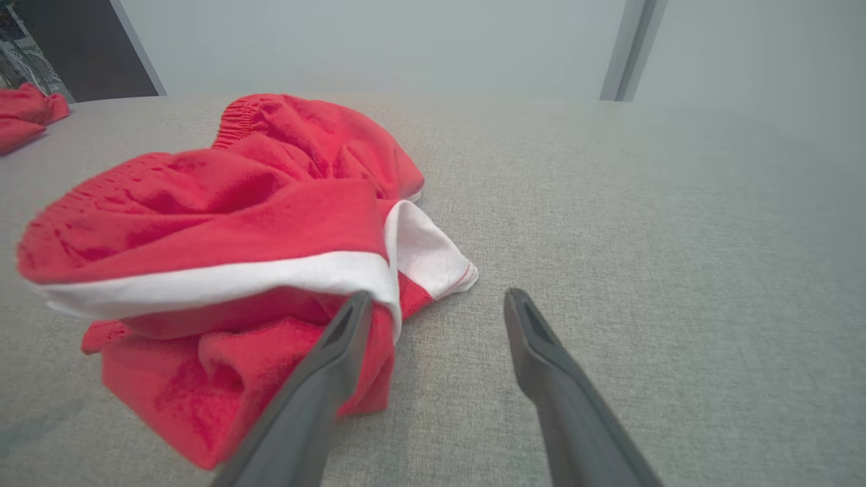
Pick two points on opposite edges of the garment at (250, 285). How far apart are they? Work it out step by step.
Real size: about 17.5 cm
Opposite edges: (102, 373), (424, 184)
Size in the image = sqrt((424 - 102)^2 + (373 - 184)^2) = 373 px
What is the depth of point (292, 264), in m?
0.099
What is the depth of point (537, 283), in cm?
17.1
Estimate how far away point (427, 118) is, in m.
0.310
